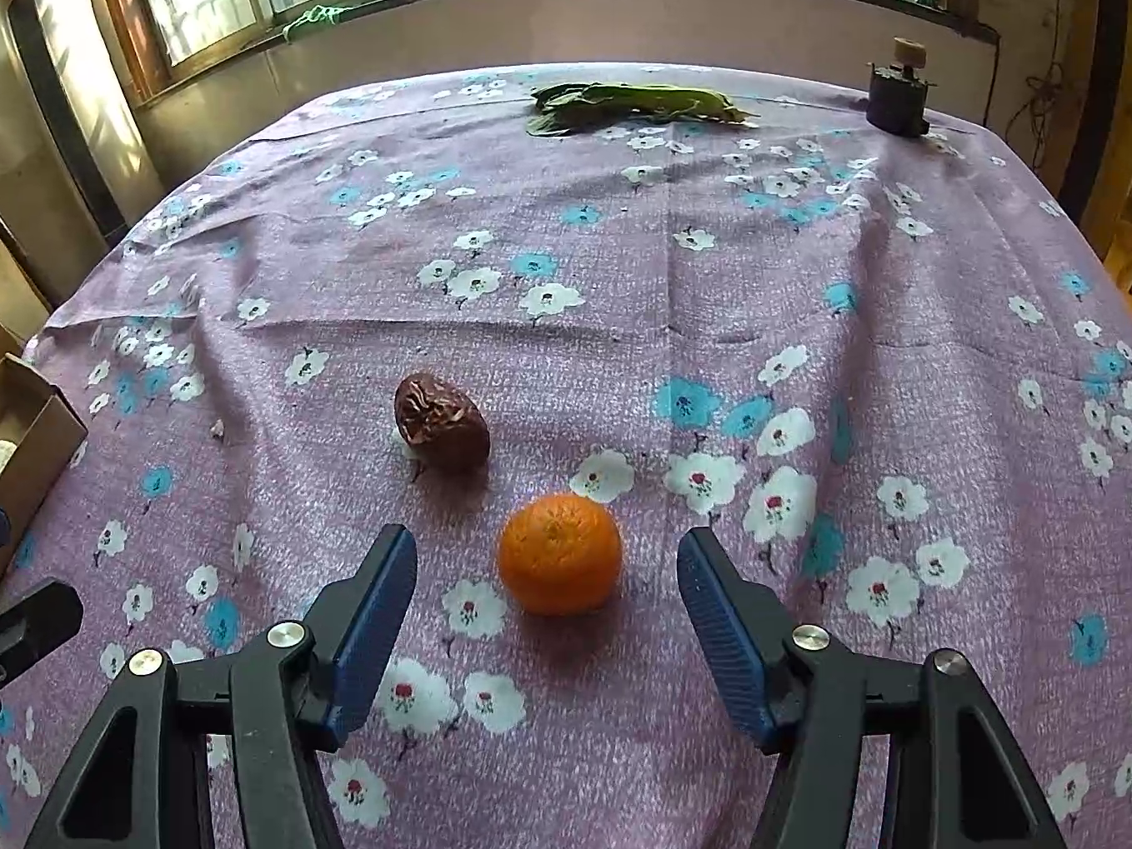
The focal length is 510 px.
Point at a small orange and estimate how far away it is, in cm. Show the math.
Location: (561, 552)
Edges: (497, 560), (621, 549)
Span in pixels = √((621 - 497)² + (560 - 549)²) = 124 px
True span ≈ 3.4 cm
Distance = focal length × true span / span in pixels = 510 × 3.4 / 124 = 14.0 cm
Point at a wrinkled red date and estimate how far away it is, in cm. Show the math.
Location: (442, 422)
Edges: (407, 445), (472, 401)
Span in pixels = √((472 - 407)² + (445 - 401)²) = 78 px
True span ≈ 2.6 cm
Distance = focal length × true span / span in pixels = 510 × 2.6 / 78 = 17.0 cm
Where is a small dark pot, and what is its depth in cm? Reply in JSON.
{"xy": [896, 92], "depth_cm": 31.0}
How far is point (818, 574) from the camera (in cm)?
13.3
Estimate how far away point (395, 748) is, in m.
0.11
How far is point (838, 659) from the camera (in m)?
0.07
